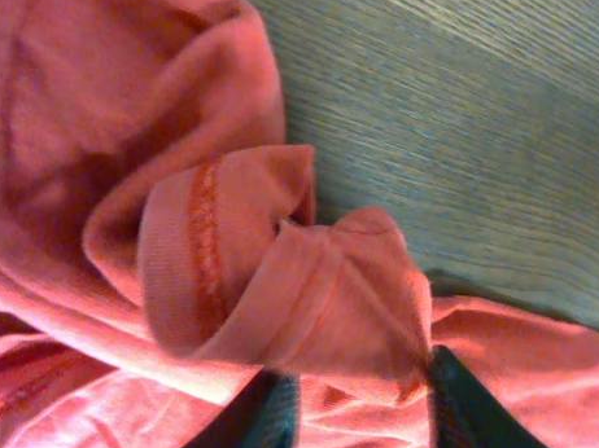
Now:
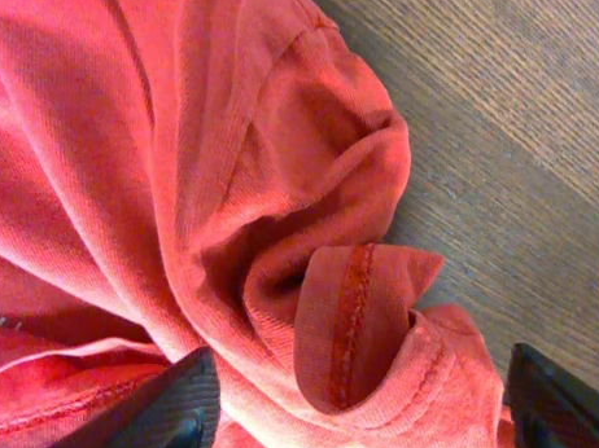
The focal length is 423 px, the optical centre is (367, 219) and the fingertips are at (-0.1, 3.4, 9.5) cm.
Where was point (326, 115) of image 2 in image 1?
[147, 20]
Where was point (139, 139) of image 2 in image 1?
out of view
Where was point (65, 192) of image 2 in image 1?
out of view
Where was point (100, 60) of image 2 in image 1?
out of view
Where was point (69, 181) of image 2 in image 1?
out of view
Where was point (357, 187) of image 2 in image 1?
[213, 96]
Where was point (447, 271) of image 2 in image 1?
[369, 173]
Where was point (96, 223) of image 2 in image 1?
out of view
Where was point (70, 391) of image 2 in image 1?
out of view
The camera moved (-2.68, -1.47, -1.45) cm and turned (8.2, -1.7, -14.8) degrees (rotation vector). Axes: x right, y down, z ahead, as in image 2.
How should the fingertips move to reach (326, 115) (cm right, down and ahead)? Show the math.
Match in image 1: (147, 20)
Lens distortion: small
Without the rotation = (147, 20) rotated by (-8.2, 1.7, 14.8) degrees = (222, 48)
Disparity in x = 222 − 326 = -104 px
Pixels from centre = 222 − 367 = -145 px
Depth = (focal length × move right − pixels from centre × move ahead) ÷ disparity = (423 × (-2.68) − (-145) × (-1.45)) ÷ (-104) = (-1133.64 − 210.25) ÷ (-104) = -1343.89 ÷ (-104) = 12.9 cm
Right of the camera = (x − centre x) × depth ÷ focal length = (326 − 367) × 12.9 ÷ 423 = -1.3 cm
Down from the camera = (y − centre y) × depth ÷ focal length = (115 − 219) × 12.9 ÷ 423 = -3.2 cm
Offset = (right, down, depth) − fingertips = (-1.3, -3.2, 12.9) − (-0.1, 3.4, 9.5) = (-1.2, -6.6, 3.4) cm
Between the fingers? no
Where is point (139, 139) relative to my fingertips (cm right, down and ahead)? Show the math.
Match in image 1: out of view, so can't triangulate
Estimated depth ≈ 12.4 cm
Right of the camera = (x − centre x) × depth ÷ focal length = (139 − 367) × 12.4 ÷ 423 = -6.7 cm
Down from the camera = (y − centre y) × depth ÷ focal length = (139 − 219) × 12.4 ÷ 423 = -2.3 cm
Offset = (right, down, depth) − fingertips = (-6.7, -2.3, 12.4) − (-0.1, 3.4, 9.5) = (-6.6, -5.7, 2.9) cm
Between the fingers? no
